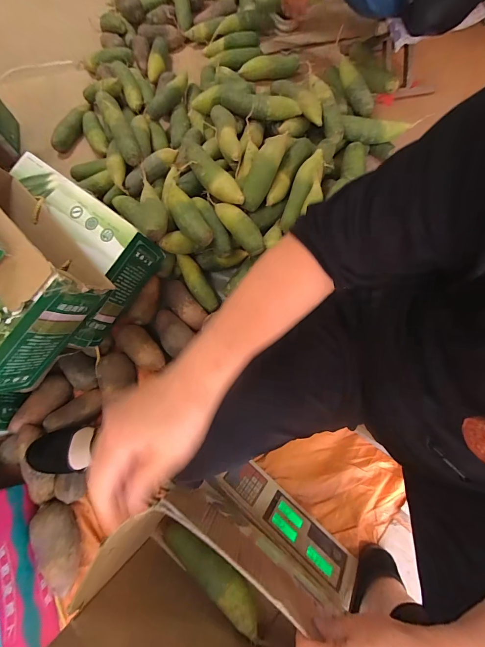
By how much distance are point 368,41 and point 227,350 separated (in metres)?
1.282

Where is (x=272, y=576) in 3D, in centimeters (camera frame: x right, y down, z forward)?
(3.4, 29.1, 35.2)

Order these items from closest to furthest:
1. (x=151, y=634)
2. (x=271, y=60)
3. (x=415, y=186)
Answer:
(x=415, y=186), (x=151, y=634), (x=271, y=60)

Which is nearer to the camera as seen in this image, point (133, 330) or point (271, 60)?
point (133, 330)

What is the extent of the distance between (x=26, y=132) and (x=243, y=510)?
1.294m

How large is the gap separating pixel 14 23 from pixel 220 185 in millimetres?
1292

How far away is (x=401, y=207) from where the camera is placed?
0.732ft

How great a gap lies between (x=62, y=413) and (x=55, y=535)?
233mm

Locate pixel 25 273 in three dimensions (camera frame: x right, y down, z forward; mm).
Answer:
(-314, -72, 444)

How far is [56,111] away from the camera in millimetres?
1049

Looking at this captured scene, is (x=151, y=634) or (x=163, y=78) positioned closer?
(x=151, y=634)

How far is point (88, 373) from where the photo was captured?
2.383ft

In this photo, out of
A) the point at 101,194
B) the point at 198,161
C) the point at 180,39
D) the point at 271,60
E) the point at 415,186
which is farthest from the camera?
the point at 180,39

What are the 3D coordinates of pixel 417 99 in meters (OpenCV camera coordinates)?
(0.582, -0.745, 1.019)

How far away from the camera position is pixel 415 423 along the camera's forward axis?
33.1 centimetres

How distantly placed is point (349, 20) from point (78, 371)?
1470 mm

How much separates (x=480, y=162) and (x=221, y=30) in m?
1.285

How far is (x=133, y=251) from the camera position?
24.70 inches

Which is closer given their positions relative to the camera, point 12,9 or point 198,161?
point 198,161

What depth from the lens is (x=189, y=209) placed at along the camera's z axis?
2.332 ft

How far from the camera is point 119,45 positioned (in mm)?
1066

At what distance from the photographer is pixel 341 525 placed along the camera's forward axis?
2.105ft

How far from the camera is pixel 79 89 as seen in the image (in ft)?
3.481
